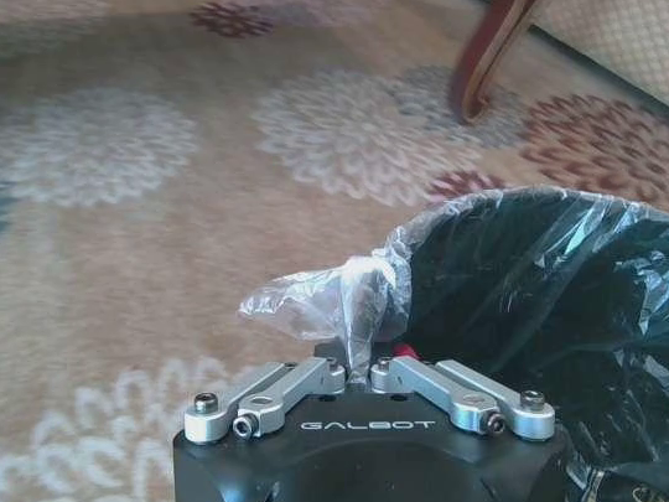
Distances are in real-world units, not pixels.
Q: Give me the direct distance from point 322,52 to point 291,134. Answer in a sentence.
A: The distance from point 322,52 to point 291,134 is 35.6 centimeters.
Q: Looking at this photo, what's the depth of point 291,134? Answer in a sentence.
A: Point 291,134 is at a depth of 91.4 centimeters.
Q: Tell me if point 67,243 is farther away than point 67,48. Write 1 for yes and 0 for no.
A: 0
Q: point 167,257 vs point 322,52, which is further away
Answer in a sentence.
A: Of point 167,257 and point 322,52, the more distant from the viewpoint is point 322,52.
Q: Given point 373,301 and point 278,267, return the one farther from the camera. Answer in a sentence.
A: Depth comparison of point 373,301 and point 278,267: the farther is point 278,267.
Q: How far is it from point 67,48 over to point 167,257? Answer in a sentence.
A: A straight line from point 67,48 to point 167,257 would be 63.7 centimeters long.
